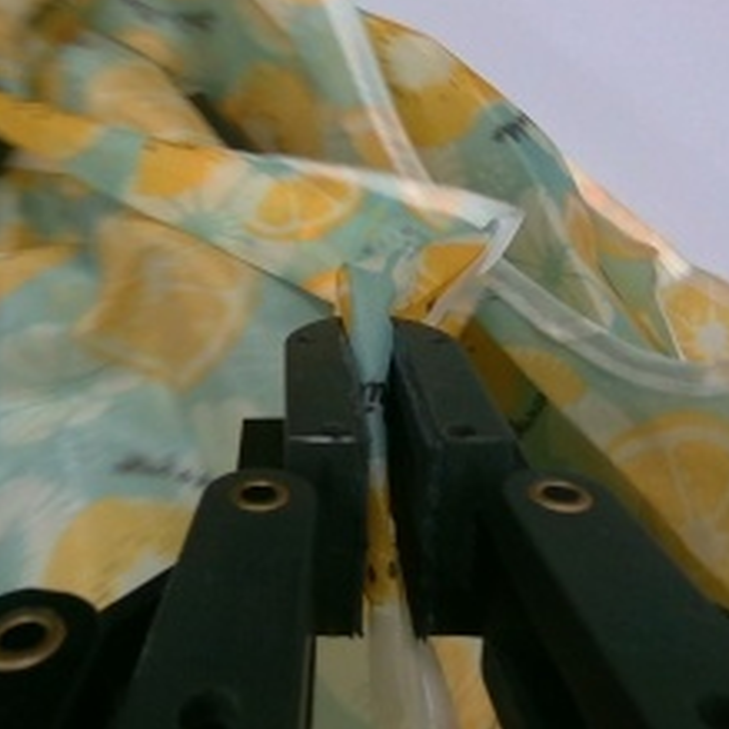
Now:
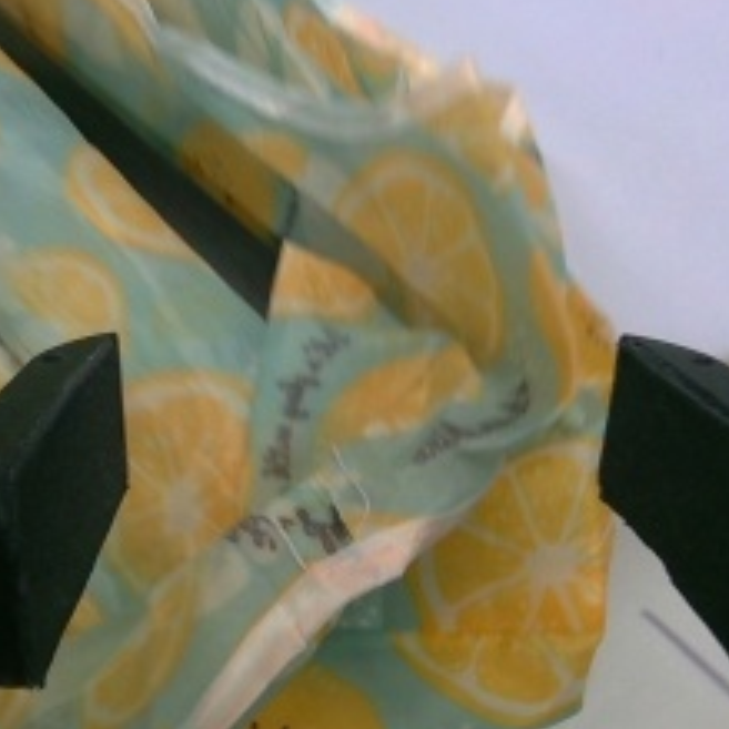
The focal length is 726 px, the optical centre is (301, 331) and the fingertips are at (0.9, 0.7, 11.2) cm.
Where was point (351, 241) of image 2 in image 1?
[616, 479]
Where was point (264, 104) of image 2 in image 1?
[548, 323]
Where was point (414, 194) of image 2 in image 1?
[718, 464]
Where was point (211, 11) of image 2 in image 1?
[484, 184]
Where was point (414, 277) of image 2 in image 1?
[696, 544]
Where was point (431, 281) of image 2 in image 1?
[720, 555]
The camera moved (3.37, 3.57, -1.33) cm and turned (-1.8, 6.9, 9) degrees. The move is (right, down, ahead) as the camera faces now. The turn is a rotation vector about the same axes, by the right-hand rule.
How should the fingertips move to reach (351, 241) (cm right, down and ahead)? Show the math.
Same point in image 1: (616, 479)
Lens distortion: small
Corrected for the turn = (616, 479) rotated by (1.8, -6.9, -9) degrees = (532, 408)
Parallax in x = 532 - 351 = 181 px
Pixels from centre = 532 - 301 = 231 px
Depth = (focal length * move right - pixels from centre * move ahead) / parallax = (726 * 3.37 - 231 * (-1.33)) / 181 = (2446.62 - (-307.23)) / 181 = 2753.85 / 181 = 15.2 cm
Right of the camera = (x - centre x) * depth / focal length = (351 - 301) * 15.2 / 726 = 1.0 cm
Down from the camera = (y - centre y) * depth / focal length = (241 - 331) * 15.2 / 726 = -1.9 cm
From the fingertips = (right, down, depth) - fingertips = (1.0, -1.9, 15.2) - (0.9, 0.7, 11.2) = (0.1, -2.6, 4.0) cm
If I closed now, would that point be between the fingertips? no
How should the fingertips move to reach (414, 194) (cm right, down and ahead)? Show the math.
Same point in image 1: (718, 464)
Lens distortion: small
Corrected for the turn = (718, 464) rotated by (1.8, -6.9, -9) degrees = (620, 378)
Parallax in x = 620 - 414 = 206 px
Pixels from centre = 620 - 301 = 319 px
Depth = (focal length * move right - pixels from centre * move ahead) / parallax = (726 * 3.37 - 319 * (-1.33)) / 206 = (2446.62 - (-424.27)) / 206 = 2870.89 / 206 = 13.9 cm
Right of the camera = (x - centre x) * depth / focal length = (414 - 301) * 13.9 / 726 = 2.2 cm
Down from the camera = (y - centre y) * depth / focal length = (194 - 331) * 13.9 / 726 = -2.6 cm
From the fingertips = (right, down, depth) - fingertips = (2.2, -2.6, 13.9) - (0.9, 0.7, 11.2) = (1.3, -3.3, 2.7) cm
If I closed now, would that point be between the fingertips? no
